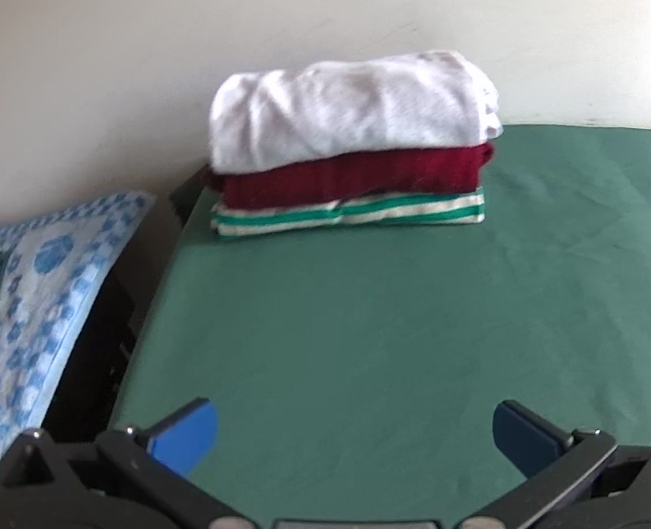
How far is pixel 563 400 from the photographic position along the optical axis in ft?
0.819

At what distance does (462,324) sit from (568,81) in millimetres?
435

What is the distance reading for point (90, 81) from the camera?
0.520m

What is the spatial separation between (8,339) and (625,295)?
65.7 cm

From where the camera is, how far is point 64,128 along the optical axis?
1.858 feet

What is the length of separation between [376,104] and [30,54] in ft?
1.812

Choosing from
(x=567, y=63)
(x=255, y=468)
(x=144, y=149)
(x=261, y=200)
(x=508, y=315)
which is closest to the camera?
(x=255, y=468)

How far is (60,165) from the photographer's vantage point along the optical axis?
0.609 metres

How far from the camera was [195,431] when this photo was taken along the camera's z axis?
118mm

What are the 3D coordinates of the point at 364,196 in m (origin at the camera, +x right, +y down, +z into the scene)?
(0.037, -0.066, 0.403)

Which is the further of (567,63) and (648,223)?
(567,63)

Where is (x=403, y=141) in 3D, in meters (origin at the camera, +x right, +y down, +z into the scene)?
(0.065, -0.105, 0.347)

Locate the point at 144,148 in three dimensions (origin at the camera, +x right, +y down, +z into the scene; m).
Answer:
(-0.280, -0.182, 0.598)

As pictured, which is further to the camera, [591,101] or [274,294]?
[591,101]

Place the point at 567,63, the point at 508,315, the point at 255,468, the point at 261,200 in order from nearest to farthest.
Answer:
the point at 255,468 < the point at 508,315 < the point at 261,200 < the point at 567,63

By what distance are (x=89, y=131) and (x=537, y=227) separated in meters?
0.638

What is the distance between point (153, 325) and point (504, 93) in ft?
1.729

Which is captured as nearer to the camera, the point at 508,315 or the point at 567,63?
the point at 508,315

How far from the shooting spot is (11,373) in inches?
14.14

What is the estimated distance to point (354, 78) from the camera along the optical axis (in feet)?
1.179

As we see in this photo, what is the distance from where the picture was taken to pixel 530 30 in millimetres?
457

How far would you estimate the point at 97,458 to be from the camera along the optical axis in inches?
3.19

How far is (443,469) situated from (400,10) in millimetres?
507
